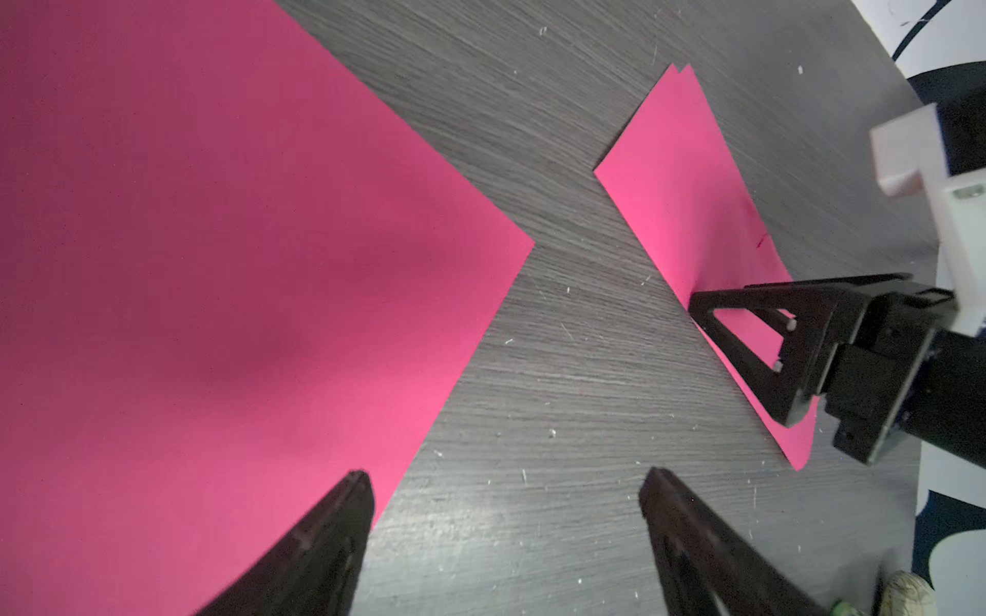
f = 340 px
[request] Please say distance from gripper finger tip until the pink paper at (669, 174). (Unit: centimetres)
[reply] around 20.5 cm
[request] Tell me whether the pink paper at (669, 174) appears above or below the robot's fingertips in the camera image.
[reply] above
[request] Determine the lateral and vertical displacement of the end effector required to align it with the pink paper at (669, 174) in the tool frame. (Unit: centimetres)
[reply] 10.6 cm right, 5.4 cm up
